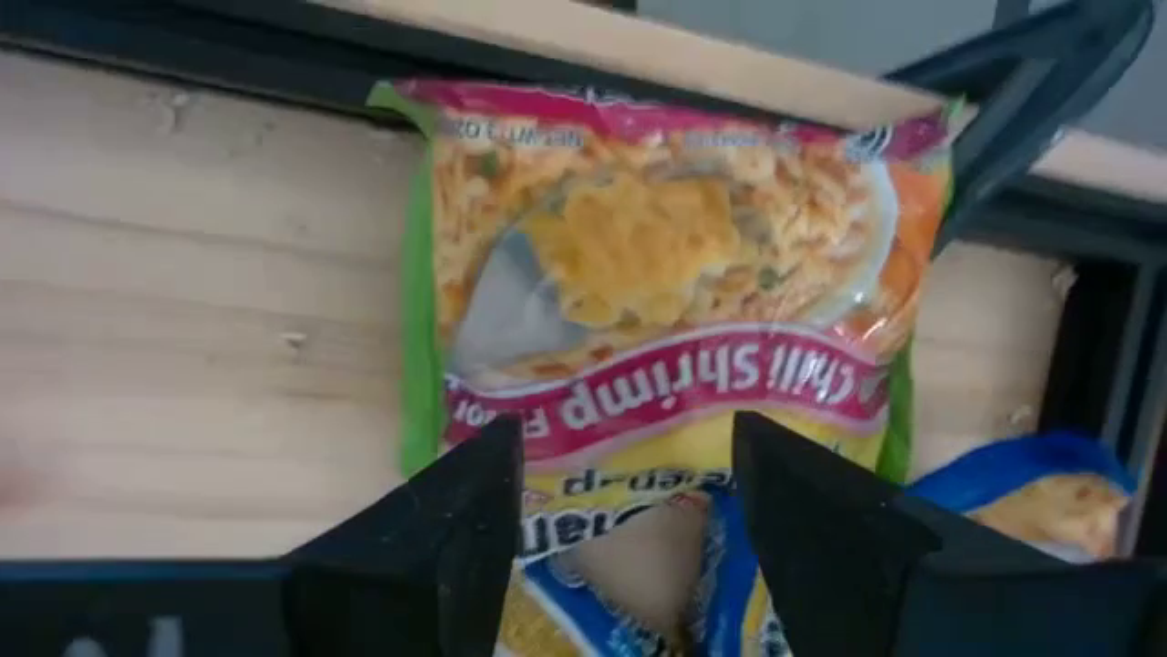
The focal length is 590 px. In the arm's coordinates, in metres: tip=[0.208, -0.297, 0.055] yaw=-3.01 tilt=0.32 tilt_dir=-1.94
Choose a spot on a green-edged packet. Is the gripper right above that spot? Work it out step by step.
Green-edged packet: at (659, 291)
Going straight down, the gripper lands at: (625, 422)
Gap right in the picture ≈ 0.007 m
Gap up in the picture ≈ 0.026 m
Picture right, in the arm's axes = (cos(yaw), sin(yaw)) = (cos(-3.01), sin(-3.01)) = (-0.991, -0.131)
Picture up, in the arm's axes = (-sin(yaw), cos(yaw)) = (0.131, -0.991)
Move = gap right × picture right + gap up × picture up = 0.007 × (-0.991, -0.131) + 0.026 × (0.131, -0.991) = (-0.004, -0.027) m
New position = tip + move = (0.208, -0.297) + (-0.004, -0.027) = (0.204, -0.324) m
Distance to move = √((-0.004)² + (-0.027)²) = 0.027 m
Lined up (within 0.02 m)? 0.027 ≥ 0.02, so no
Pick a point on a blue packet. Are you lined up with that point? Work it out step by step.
Blue packet: at (1022, 511)
Going straight down, the gripper lands at: (625, 422)
Gap right in the picture ≈ 0.104 m
Gap up in the picture ≈ -0.029 m
Picture right, in the arm's axes = (cos(yaw), sin(yaw)) = (cos(-3.01), sin(-3.01)) = (-0.991, -0.131)
Picture up, in the arm's axes = (-sin(yaw), cos(yaw)) = (0.131, -0.991)
Move = gap right × picture right + gap up × picture up = 0.104 × (-0.991, -0.131) + (-0.029) × (0.131, -0.991) = (-0.107, 0.015) m
New position = tip + move = (0.208, -0.297) + (-0.107, 0.015) = (0.101, -0.282) m
Distance to move = √((-0.107)² + 0.015²) = 0.108 m
Lined up (within 0.02 m)? 0.108 ≥ 0.02, so no
